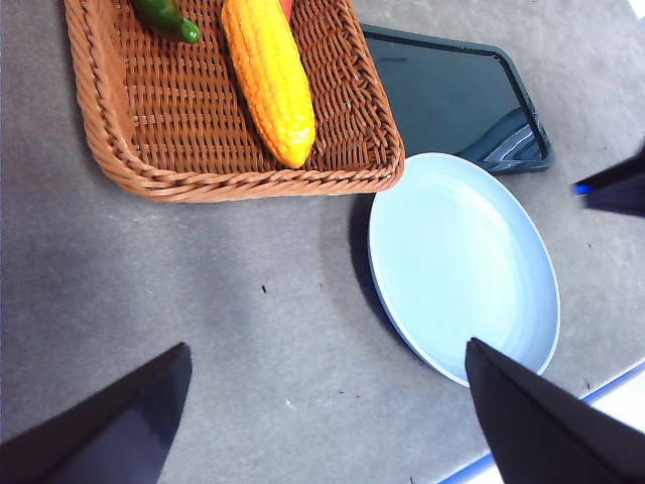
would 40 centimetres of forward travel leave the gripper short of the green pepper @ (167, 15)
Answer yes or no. no
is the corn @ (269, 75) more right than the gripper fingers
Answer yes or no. no
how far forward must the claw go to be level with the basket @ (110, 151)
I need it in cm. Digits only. 10.9
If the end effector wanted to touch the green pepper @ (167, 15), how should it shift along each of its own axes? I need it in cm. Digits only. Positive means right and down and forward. (-10.3, -10.3, 21.6)
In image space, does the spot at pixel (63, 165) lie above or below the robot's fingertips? above
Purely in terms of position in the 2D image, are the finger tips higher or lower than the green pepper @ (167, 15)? lower
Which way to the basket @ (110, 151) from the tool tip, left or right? left
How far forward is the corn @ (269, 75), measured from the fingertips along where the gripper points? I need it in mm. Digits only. 220
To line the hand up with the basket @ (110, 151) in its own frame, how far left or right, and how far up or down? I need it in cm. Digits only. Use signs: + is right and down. (-10.3, -3.6)
